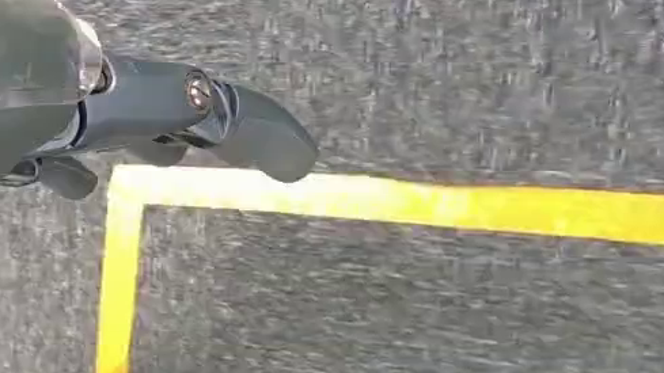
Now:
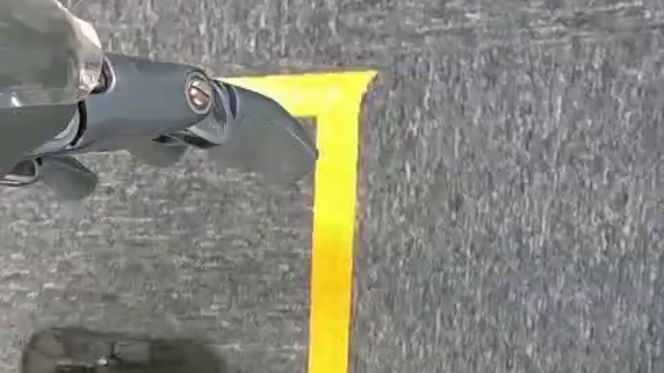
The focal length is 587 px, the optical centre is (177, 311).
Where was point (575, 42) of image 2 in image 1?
out of view
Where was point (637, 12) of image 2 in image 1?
out of view
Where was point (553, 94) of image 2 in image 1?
out of view
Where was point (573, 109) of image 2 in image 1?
out of view
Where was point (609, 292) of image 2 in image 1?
out of view
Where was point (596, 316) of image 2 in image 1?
out of view
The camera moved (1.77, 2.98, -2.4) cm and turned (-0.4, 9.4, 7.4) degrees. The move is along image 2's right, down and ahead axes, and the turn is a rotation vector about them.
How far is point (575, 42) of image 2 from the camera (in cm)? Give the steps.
In image 1: out of view, so can't triangulate
Depth by eye ≈ 22.3 cm
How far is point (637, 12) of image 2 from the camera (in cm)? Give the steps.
In image 1: out of view, so can't triangulate
Depth by eye ≈ 21.7 cm
